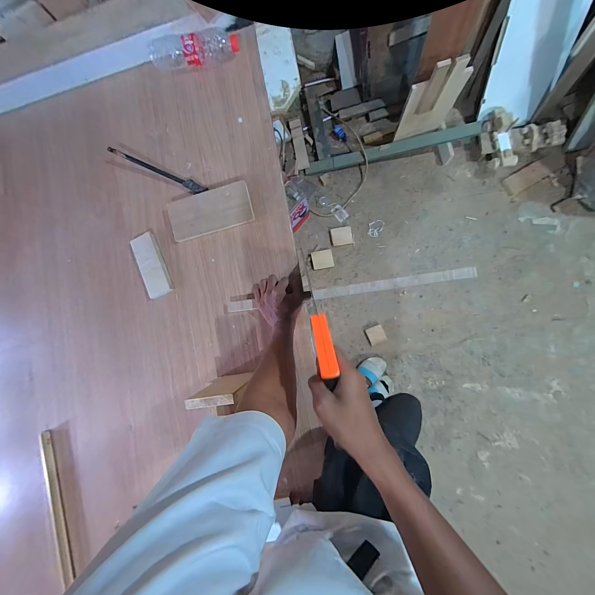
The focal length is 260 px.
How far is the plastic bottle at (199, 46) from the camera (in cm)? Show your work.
Edges: (149, 56), (239, 41)
Actual span ≈ 23.2 cm
Apparent span = √((239 − 149)² + (56 − 41)²) = 91 px
Distance from the camera = focal length × actual span ÷ apparent span = 260 × 23.2 ÷ 91 = 66.3 cm
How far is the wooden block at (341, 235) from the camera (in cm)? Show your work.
Edges: (330, 238), (352, 234)
Actual span ≈ 11.8 cm
Apparent span = √((352 − 330)² + (238 − 234)²) = 22 px
Distance from the camera = focal length × actual span ÷ apparent span = 260 × 11.8 ÷ 22 = 139.5 cm
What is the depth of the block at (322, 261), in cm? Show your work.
Edges: (311, 261), (333, 257)
Actual span ≈ 11.8 cm
Apparent span = √((333 − 311)² + (261 − 257)²) = 22 px
Distance from the camera = focal length × actual span ÷ apparent span = 260 × 11.8 ÷ 22 = 139.5 cm
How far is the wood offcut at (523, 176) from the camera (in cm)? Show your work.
Edges: (505, 190), (546, 165)
Actual span ≈ 22.5 cm
Apparent span = √((546 − 505)² + (190 − 165)²) = 48 px
Distance from the camera = focal length × actual span ÷ apparent span = 260 × 22.5 ÷ 48 = 121.9 cm
